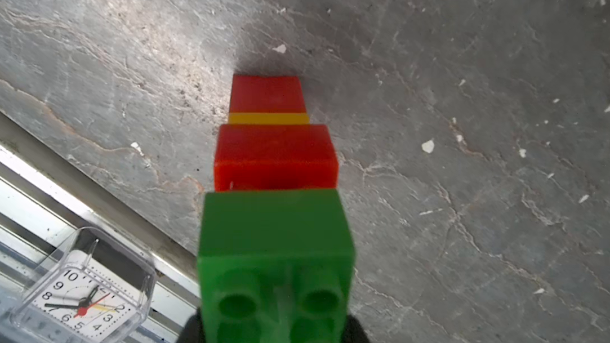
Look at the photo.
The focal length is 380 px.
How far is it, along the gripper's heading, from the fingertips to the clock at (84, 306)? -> 3.4 in
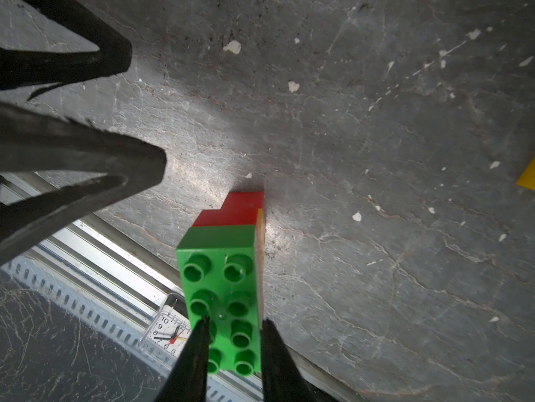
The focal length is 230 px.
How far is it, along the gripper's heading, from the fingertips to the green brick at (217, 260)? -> 0.3 in
